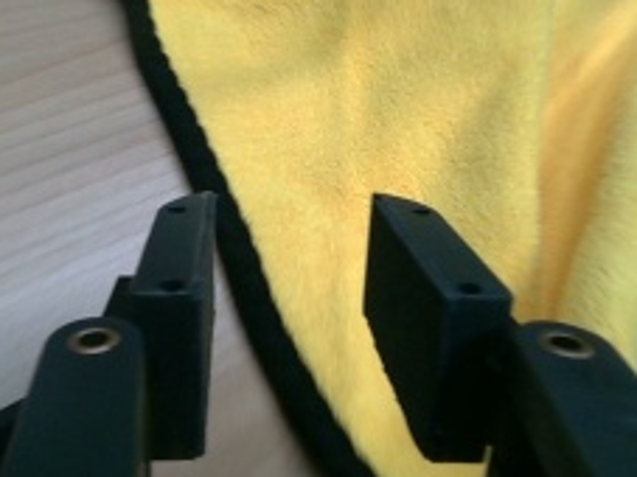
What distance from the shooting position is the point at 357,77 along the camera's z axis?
0.751 feet

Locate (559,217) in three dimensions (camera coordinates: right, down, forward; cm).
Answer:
(7.9, -0.7, 21.5)

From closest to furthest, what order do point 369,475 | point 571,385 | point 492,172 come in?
1. point 571,385
2. point 369,475
3. point 492,172

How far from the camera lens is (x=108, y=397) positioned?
59 millimetres

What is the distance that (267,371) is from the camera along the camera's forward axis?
0.507ft

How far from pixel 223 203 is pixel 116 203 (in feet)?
0.100

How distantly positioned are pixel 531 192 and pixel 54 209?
15.2cm

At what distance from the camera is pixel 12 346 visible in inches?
5.19

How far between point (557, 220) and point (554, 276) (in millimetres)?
23

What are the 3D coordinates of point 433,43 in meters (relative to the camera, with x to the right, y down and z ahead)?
(0.042, -0.072, 0.229)

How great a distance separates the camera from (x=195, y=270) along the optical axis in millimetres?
80

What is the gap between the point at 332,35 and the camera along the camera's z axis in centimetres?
23.1

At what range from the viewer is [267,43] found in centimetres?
22.6

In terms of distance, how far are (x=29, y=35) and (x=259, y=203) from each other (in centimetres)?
9.5

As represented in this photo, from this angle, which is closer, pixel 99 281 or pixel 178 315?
pixel 178 315

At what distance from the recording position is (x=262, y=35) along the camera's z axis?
0.227 metres

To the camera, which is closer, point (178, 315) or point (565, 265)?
point (178, 315)

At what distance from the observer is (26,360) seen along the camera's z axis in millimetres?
132

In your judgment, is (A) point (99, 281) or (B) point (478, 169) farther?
(B) point (478, 169)

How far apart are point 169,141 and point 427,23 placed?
0.356 ft

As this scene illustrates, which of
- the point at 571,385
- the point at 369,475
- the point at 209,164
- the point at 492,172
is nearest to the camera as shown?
the point at 571,385

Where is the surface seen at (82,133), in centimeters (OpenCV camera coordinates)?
(-7.0, -3.1, 17.2)
